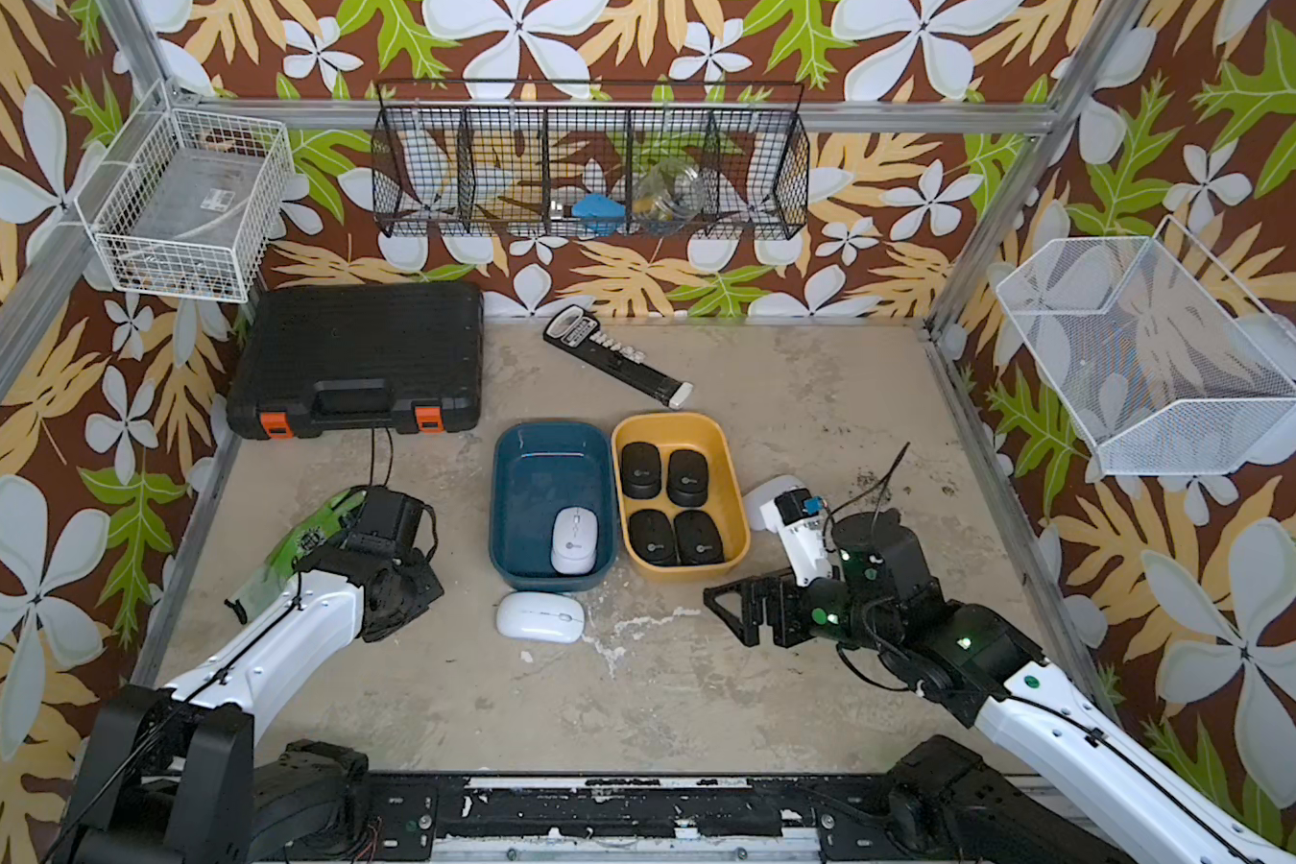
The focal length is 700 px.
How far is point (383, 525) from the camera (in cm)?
70.5
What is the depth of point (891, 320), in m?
1.274
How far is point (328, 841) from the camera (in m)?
0.693
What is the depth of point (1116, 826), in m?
0.470
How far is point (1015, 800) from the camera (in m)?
0.611
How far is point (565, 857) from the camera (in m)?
0.744
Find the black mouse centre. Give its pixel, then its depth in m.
(688, 469), 1.015 m
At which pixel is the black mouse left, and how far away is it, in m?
(640, 464), 1.022 m
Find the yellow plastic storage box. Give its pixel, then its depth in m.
(708, 434), 1.011 m
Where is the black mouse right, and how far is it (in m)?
(697, 542), 0.927 m
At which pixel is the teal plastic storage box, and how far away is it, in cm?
(540, 469), 102.0 cm
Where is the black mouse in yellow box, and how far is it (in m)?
(650, 531), 0.952 m
